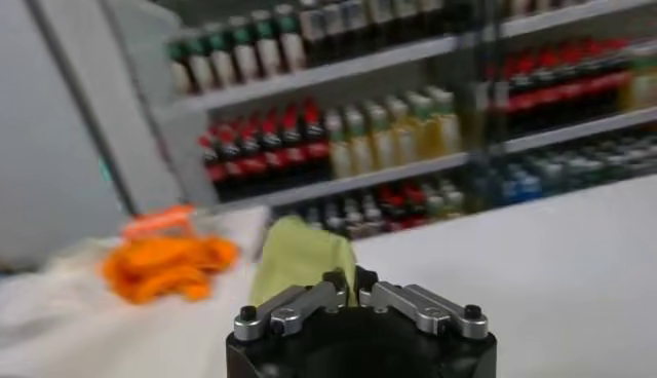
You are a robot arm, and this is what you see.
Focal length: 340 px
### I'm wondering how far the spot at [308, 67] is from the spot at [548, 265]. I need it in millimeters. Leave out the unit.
825

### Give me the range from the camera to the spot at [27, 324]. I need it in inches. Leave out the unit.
26.1

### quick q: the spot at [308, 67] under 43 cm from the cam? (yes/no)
No

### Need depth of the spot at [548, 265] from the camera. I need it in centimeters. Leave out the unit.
48.5

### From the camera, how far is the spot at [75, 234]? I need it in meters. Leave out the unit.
1.639

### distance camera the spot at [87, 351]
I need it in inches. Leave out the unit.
21.4

